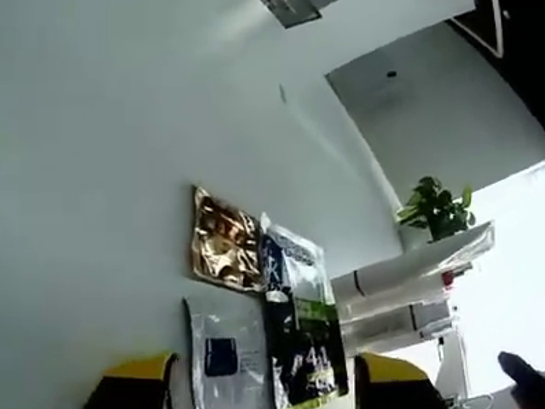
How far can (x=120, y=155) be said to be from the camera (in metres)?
0.144

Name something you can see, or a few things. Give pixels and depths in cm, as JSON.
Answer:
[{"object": "dark label", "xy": [220, 371], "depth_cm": 13.9}, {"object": "white tube", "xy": [409, 271], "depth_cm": 25.4}, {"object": "gold foil sachet", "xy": [225, 240], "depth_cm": 18.7}, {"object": "white counter", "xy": [32, 172], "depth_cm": 9.5}]

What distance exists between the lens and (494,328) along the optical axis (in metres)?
1.710

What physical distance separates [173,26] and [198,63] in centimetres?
5.4

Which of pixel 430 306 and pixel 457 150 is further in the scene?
pixel 457 150

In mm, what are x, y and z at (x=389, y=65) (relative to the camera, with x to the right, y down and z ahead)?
(1468, -1789, 3162)

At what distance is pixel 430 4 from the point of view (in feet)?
6.777

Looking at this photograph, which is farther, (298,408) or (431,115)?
(431,115)

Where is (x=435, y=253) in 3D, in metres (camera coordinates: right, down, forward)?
(0.155, 0.044, 0.240)

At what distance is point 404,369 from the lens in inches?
3.35

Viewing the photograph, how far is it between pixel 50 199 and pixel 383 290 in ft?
0.938

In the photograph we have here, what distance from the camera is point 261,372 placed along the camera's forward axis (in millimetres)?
163

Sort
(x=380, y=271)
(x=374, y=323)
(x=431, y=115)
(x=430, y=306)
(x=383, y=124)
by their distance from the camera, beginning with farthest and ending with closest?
(x=383, y=124) → (x=431, y=115) → (x=380, y=271) → (x=374, y=323) → (x=430, y=306)

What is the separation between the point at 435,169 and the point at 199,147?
2.814m

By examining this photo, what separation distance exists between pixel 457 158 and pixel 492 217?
2.184 ft

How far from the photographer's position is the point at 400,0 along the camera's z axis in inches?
82.12

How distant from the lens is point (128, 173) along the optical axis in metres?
0.144

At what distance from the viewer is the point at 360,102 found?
126.96 inches
